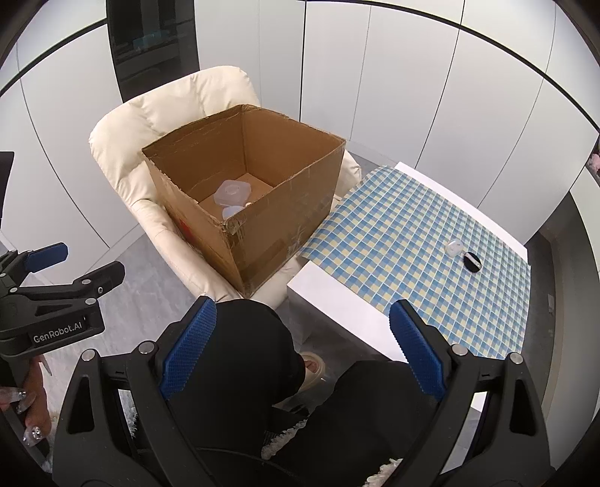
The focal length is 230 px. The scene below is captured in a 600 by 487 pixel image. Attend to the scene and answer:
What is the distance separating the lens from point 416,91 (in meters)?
0.934

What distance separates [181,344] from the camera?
0.075 meters

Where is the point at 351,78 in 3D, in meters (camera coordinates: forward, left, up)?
(1.120, -0.295, 0.943)

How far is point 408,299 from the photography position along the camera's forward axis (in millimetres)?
398

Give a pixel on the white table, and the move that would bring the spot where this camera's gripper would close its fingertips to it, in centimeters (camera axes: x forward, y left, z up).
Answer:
[338, 300], offset (26.7, -6.4, -7.6)

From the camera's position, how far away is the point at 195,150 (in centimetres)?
47.5

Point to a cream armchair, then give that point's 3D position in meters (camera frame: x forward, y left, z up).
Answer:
[124,150], at (0.395, 0.415, 0.202)

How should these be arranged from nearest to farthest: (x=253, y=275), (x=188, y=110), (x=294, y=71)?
(x=253, y=275) → (x=188, y=110) → (x=294, y=71)

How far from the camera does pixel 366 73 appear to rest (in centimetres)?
104.0

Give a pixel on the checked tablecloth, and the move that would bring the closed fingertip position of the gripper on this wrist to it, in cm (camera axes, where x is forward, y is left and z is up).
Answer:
[413, 240], offset (35.5, -25.3, 2.8)

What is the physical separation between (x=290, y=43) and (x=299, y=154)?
1128 millimetres

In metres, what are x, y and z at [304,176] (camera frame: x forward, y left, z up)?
(0.336, -0.004, 0.089)

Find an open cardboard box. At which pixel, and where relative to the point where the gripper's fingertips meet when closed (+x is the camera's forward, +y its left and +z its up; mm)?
(263, 240), offset (217, 59, 31)

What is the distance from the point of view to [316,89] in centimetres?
132.0

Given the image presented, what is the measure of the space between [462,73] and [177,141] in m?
1.230

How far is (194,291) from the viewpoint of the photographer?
326mm

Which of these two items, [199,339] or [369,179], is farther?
[369,179]

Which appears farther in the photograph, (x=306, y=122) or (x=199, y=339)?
(x=306, y=122)

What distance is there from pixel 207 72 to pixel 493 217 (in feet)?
5.228

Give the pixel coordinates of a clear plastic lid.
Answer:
[231,192]

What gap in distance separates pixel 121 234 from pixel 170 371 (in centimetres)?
118.8

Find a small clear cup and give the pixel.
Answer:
[455, 247]

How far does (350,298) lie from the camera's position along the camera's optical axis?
399 millimetres
